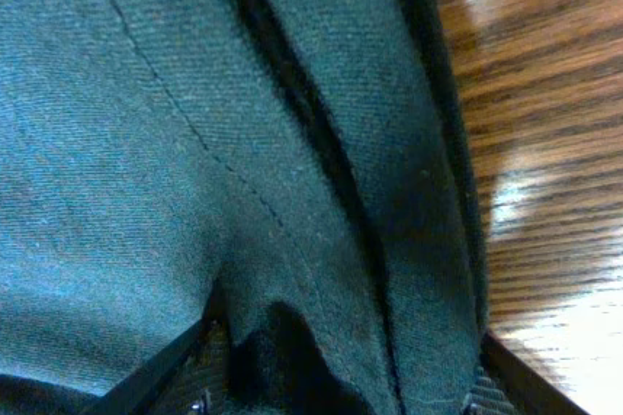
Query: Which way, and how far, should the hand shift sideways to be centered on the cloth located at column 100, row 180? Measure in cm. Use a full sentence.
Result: Lining my fingers up with the cloth located at column 100, row 180 takes a sideways move of 4.4 cm to the left.
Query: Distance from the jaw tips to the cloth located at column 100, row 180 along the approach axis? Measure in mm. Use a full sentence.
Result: The cloth located at column 100, row 180 lies ahead of the gripper tips, along the gripper axis, by 7 mm.
